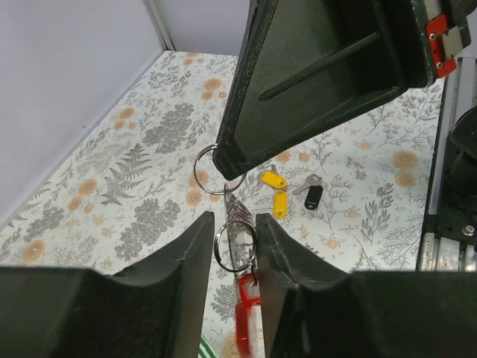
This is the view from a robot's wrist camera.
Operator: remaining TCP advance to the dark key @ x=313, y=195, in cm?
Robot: About 20.1 centimeters
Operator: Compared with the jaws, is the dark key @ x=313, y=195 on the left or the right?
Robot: Right
